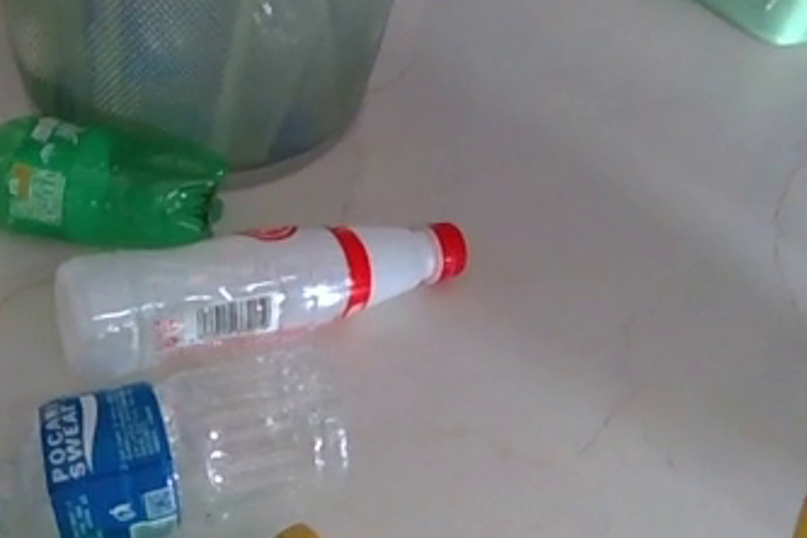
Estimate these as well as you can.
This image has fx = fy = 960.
Input: Is the loose bottles more than 8.1 cm wide?
Output: no
Input: which way would the loose bottles have to go, left or right, to be in the middle of the frame horizontally?
Output: right
